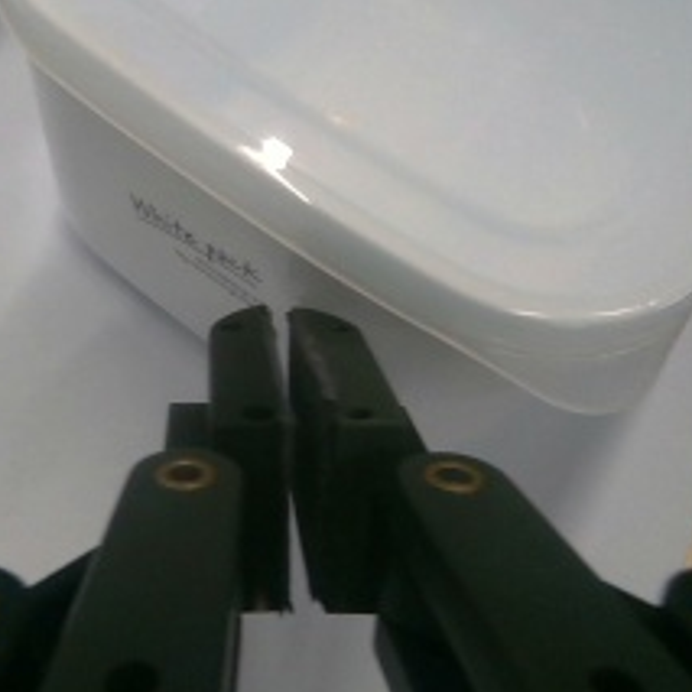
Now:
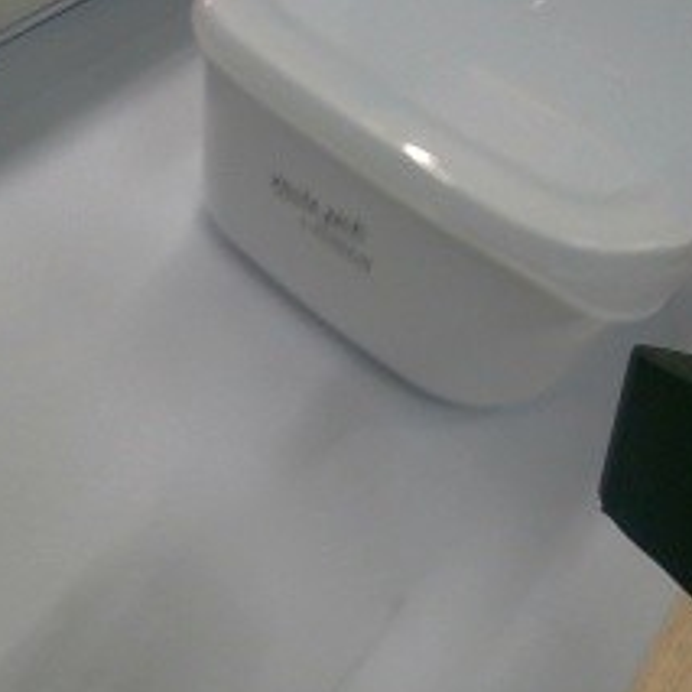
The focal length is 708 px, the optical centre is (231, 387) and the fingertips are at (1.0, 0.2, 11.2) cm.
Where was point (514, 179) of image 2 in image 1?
[440, 219]
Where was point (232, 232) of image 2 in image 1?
[100, 250]
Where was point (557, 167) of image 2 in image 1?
[494, 193]
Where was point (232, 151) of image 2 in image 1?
[78, 160]
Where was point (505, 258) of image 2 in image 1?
[433, 327]
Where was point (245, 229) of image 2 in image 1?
[114, 249]
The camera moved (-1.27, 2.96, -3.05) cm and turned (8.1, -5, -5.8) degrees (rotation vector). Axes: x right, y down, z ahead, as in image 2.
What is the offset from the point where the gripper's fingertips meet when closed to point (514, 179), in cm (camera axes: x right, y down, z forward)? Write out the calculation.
Same point in image 1: (440, 219)
Lens distortion: small
With the camera's turn undone = (440, 219) rotated by (-8.1, 5, 5.8) degrees = (515, 343)
Disparity in y = 343 - 179 = 164 px
Pixels from centre = 343 - 387 = -44 px
Depth = (focal length * move down - pixels from centre * move ahead) / disparity = (708 * 2.96 - (-44) * (-3.05)) / 164 = (2095.68 - 134.2) / 164 = 1961.48 / 164 = 12.0 cm
Right of the camera = (x - centre x) * depth / focal length = (514 - 231) * 12.0 / 708 = 4.8 cm
Down from the camera = (y - centre y) * depth / focal length = (179 - 387) * 12.0 / 708 = -3.5 cm
Offset = (right, down, depth) - fingertips = (4.8, -3.5, 12.0) - (1.0, 0.2, 11.2) = (3.8, -3.7, 0.8) cm
Between the fingers? no
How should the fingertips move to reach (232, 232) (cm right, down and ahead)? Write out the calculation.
Same point in image 1: (100, 250)
Lens distortion: small
With the camera's turn undone = (100, 250) rotated by (-8.1, 5, 5.8) degrees = (174, 344)
Disparity in y = 344 - 232 = 112 px
Pixels from centre = 344 - 387 = -43 px
Depth = (focal length * move down - pixels from centre * move ahead) / disparity = (708 * 2.96 - (-43) * (-3.05)) / 112 = (2095.68 - 131.15) / 112 = 1964.53 / 112 = 17.5 cm
Right of the camera = (x - centre x) * depth / focal length = (232 - 231) * 17.5 / 708 = 0.0 cm
Down from the camera = (y - centre y) * depth / focal length = (232 - 387) * 17.5 / 708 = -3.8 cm
Offset = (right, down, depth) - fingertips = (0.0, -3.8, 17.5) - (1.0, 0.2, 11.2) = (-1.0, -4.0, 6.3) cm
Between the fingers? no
